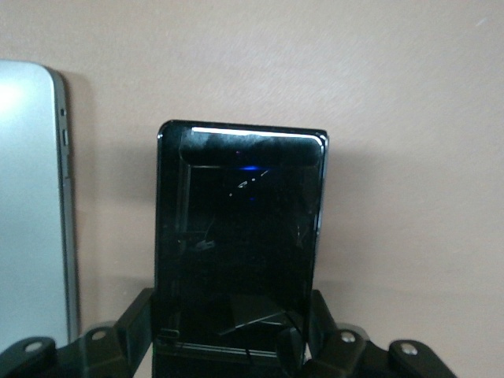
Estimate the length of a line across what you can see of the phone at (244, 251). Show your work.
True size ≈ 6.7 cm
Edges: (156, 248), (315, 254)
Size in the image = √((315 - 156)² + (254 - 248)²) = 159 px
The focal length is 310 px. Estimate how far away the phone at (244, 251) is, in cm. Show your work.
Depth = focal length · true size / size in the image = 310 · 6.7 / 159 = 13.1 cm
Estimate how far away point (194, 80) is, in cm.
15.0
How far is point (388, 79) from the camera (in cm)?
14.4
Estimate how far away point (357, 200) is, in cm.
15.5
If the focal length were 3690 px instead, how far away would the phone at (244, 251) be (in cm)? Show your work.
Depth = focal length · true size / size in the image = 3690 · 6.7 / 159 = 155.5 cm
